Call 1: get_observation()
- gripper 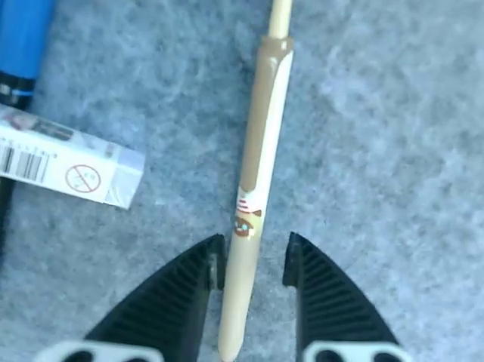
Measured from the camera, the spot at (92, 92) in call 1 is 11 cm away.
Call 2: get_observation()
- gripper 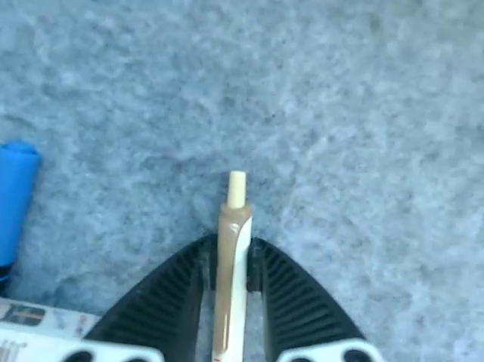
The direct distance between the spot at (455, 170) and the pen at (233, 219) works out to 9 cm.
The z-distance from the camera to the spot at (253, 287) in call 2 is 12 cm.
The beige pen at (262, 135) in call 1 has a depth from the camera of 11 cm.
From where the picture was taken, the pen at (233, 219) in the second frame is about 12 cm away.
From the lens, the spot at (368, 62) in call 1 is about 11 cm away.
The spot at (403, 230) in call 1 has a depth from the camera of 13 cm.
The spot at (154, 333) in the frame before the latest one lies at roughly 8 cm from the camera.
